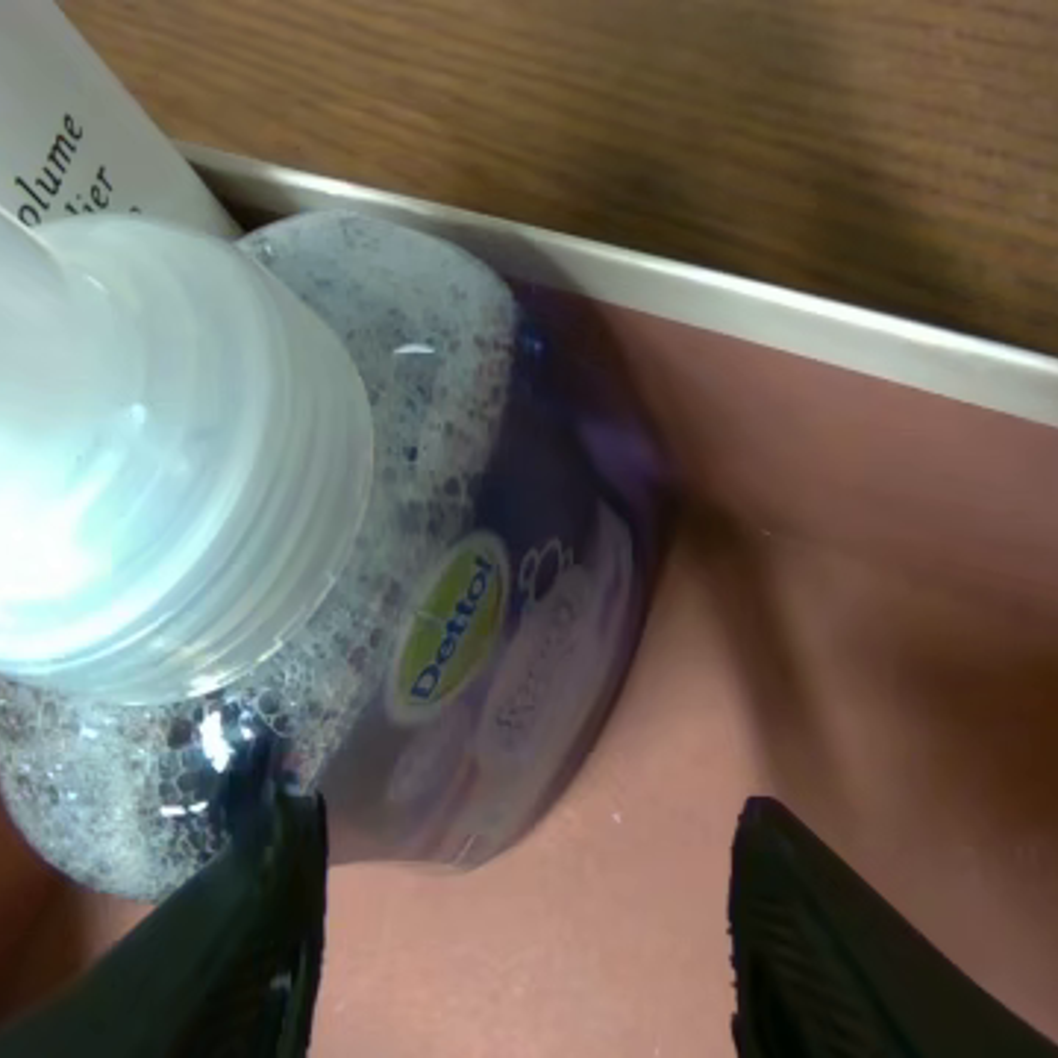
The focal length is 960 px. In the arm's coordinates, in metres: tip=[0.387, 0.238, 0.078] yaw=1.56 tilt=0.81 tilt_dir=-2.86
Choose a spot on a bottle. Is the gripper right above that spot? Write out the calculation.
Bottle: pixel (433, 689)
Where the gripper would land: (666, 869)
Error right in the picture ≈ -0.012 m
Error up in the picture ≈ 0.020 m
Picture right, in the arm's axes = (cos(yaw), sin(yaw)) = (cos(1.56), sin(1.56)) = (0.011, 1.000)
Picture up, in the arm's axes = (-sin(yaw), cos(yaw)) = (-1.000, 0.011)
Move = error right × picture right + error up × picture up = -0.012 × (0.011, 1.000) + 0.020 × (-1.000, 0.011) = (-0.020, -0.012) m
Target = tip + move = (0.387, 0.238) + (-0.020, -0.012) = (0.367, 0.226) m
Length of the move = √((-0.020)² + (-0.012)²) = 0.023 m
Lined up (within 0.02 m)? 0.023 ≥ 0.02, so no
